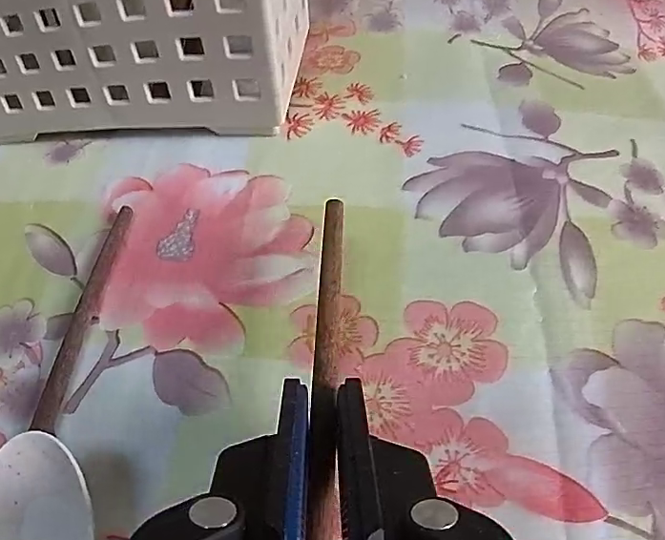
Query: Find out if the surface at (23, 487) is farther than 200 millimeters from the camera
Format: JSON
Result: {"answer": false}
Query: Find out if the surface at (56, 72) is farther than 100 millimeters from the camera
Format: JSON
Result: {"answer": true}
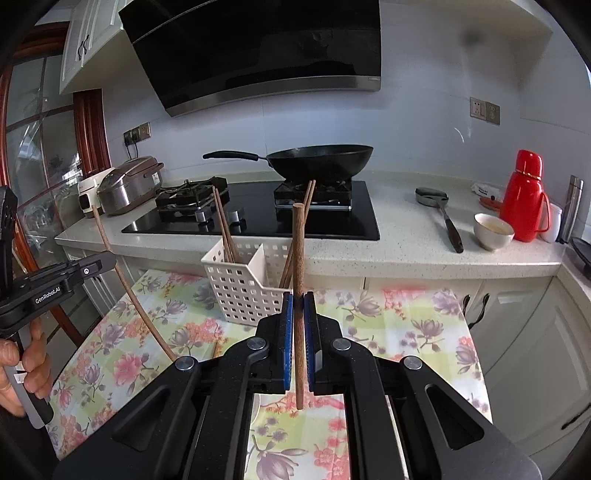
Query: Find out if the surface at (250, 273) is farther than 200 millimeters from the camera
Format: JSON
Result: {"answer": true}
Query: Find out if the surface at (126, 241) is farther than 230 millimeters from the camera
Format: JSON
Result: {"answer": true}
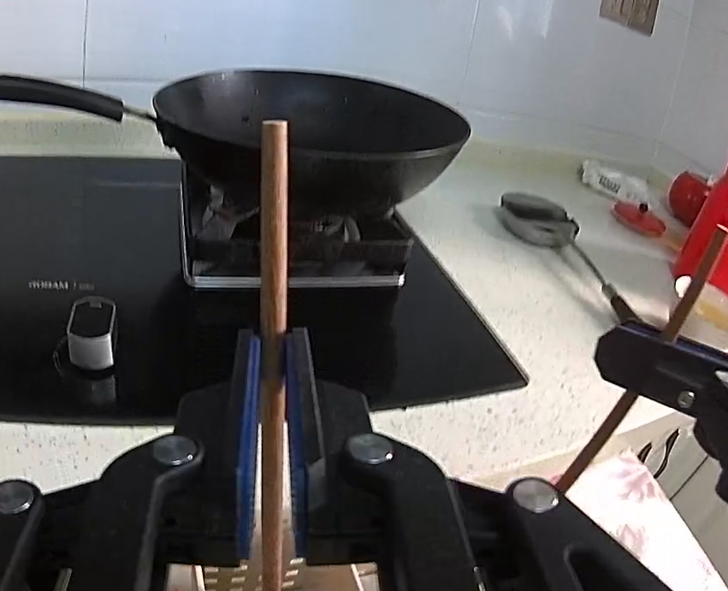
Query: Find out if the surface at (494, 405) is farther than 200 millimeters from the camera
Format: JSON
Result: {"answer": true}
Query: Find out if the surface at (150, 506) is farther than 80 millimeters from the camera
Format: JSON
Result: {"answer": false}
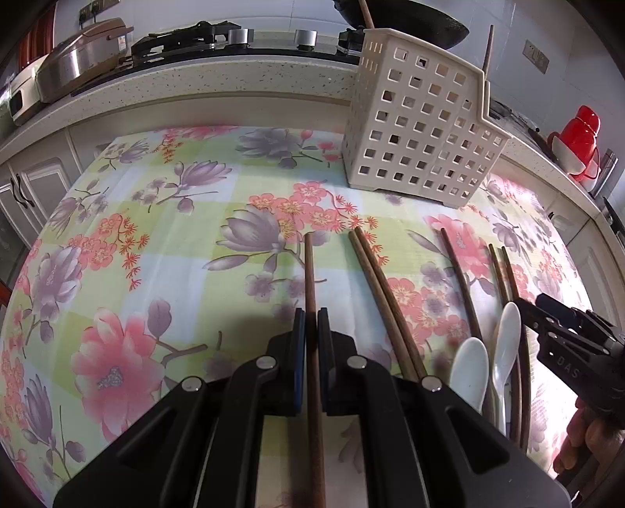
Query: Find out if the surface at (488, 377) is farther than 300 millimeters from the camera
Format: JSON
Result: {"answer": false}
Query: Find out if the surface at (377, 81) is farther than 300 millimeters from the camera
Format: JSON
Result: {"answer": false}
